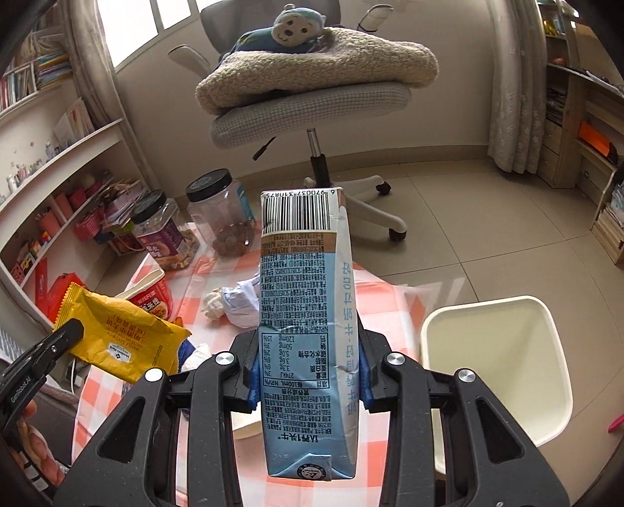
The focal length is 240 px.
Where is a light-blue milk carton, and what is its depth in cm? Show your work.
Position in the image: (306, 324)
Edges: (258, 336), (358, 333)
Span in pixels = sqrt((358 - 258)^2 + (336 - 333)^2) = 100 px
Physical span: about 3.6 cm
Depth = focal length * physical span / span in pixels = 240 * 3.6 / 100 = 8.6 cm
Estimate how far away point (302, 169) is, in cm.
126.4
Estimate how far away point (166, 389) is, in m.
0.061
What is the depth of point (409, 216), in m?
0.861
